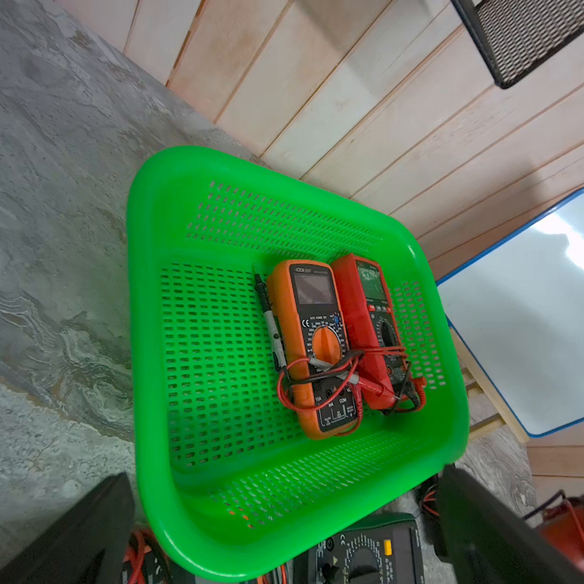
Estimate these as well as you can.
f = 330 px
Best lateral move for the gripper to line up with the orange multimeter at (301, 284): right.
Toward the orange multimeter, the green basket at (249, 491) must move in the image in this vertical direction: up.
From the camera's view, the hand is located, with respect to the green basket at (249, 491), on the right.
